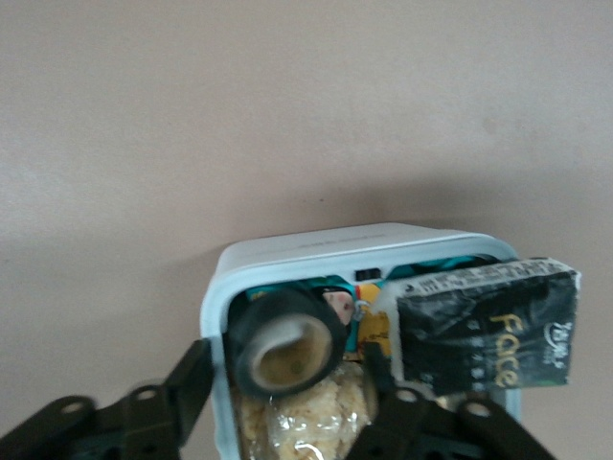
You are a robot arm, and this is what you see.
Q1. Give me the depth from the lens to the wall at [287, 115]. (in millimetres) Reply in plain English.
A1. The z-distance from the camera to the wall at [287, 115] is 261 millimetres.

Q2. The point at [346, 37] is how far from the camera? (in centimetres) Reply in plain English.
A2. The depth of the point at [346, 37] is 26.2 centimetres.

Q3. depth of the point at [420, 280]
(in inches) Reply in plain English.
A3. The z-distance from the camera to the point at [420, 280] is 6.1 inches.

